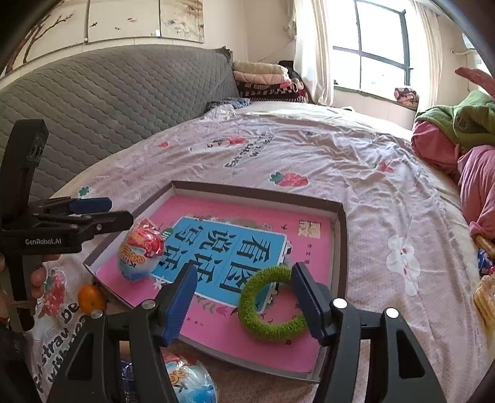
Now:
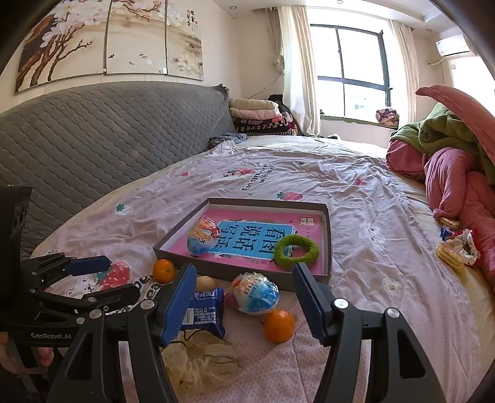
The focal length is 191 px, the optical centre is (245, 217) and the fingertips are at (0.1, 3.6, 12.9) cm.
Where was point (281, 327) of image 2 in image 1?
out of view
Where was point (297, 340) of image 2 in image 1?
out of view
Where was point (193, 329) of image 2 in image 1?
out of view
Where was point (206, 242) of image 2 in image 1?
[139, 266]
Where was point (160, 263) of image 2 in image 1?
[84, 292]
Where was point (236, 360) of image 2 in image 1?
out of view
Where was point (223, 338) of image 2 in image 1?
out of view
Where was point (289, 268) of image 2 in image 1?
[258, 340]
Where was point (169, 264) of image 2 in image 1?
[95, 294]
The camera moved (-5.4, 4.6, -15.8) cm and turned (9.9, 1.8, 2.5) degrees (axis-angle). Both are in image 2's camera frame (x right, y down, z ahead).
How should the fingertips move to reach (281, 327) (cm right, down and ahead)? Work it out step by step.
In image 1: out of view, so can't triangulate
Depth ≈ 17.7 cm
Right of the camera ≈ 3.9 cm
Down from the camera ≈ 11.8 cm
From the fingertips = (right, down, depth) - fingertips = (3.9, 11.8, 17.7) - (0.1, 3.6, 12.9) = (3.8, 8.2, 4.8) cm
Is that point where the fingertips would close? no
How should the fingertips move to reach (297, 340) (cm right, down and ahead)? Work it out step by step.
In image 1: out of view, so can't triangulate
Depth ≈ 18.2 cm
Right of the camera ≈ 6.0 cm
Down from the camera ≈ 14.3 cm
From the fingertips = (right, down, depth) - fingertips = (6.0, 14.3, 18.2) - (0.1, 3.6, 12.9) = (5.9, 10.7, 5.3) cm
Is that point where the fingertips would close? no
